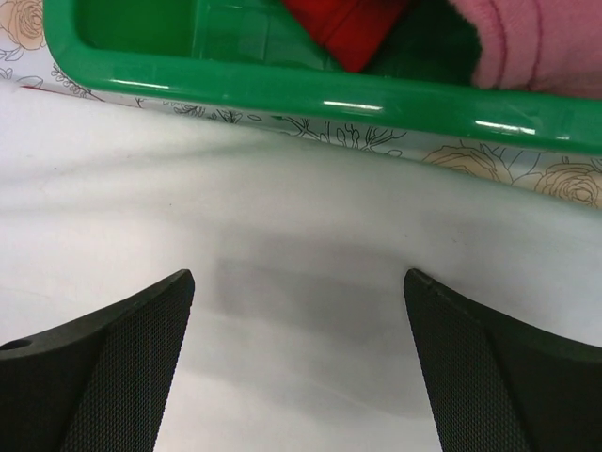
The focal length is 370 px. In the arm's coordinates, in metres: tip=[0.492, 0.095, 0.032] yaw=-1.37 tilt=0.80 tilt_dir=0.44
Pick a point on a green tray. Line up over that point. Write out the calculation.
Green tray: pixel (241, 54)
Spot straight below the gripper: (308, 268)
Error right in the picture ≈ -0.028 m
Error up in the picture ≈ 0.093 m
Picture right, in the arm's axes = (cos(yaw), sin(yaw)) = (cos(-1.37), sin(-1.37)) = (0.199, -0.980)
Picture up, in the arm's axes = (-sin(yaw), cos(yaw)) = (0.980, 0.199)
Move = error right × picture right + error up × picture up = -0.028 × (0.199, -0.980) + 0.093 × (0.980, 0.199) = (0.086, 0.046) m
Target = tip + move = (0.492, 0.095) + (0.086, 0.046) = (0.578, 0.141) m
Length of the move = √(0.086² + 0.046²) = 0.098 m
Lined up before the move (within 0.02 m)? 0.098 ≥ 0.02, so no
